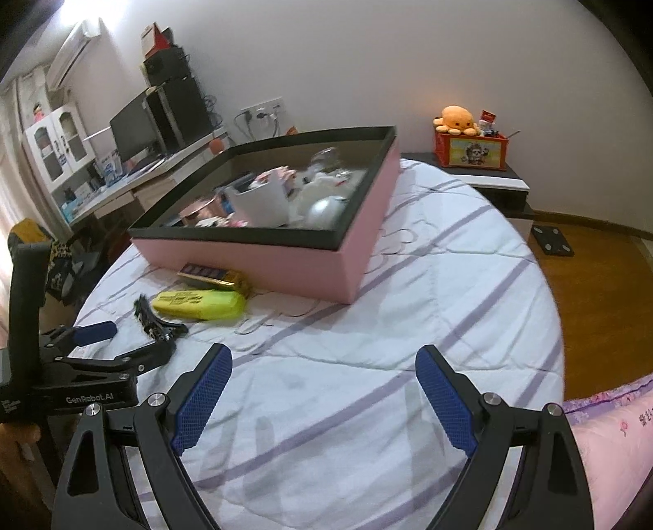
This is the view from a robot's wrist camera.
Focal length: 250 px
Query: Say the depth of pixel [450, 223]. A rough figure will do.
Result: That's 20 centimeters.
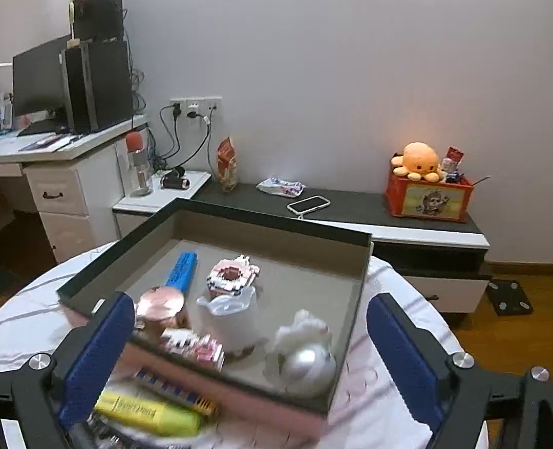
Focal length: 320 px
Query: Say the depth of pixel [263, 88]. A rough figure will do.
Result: That's 121 centimeters.
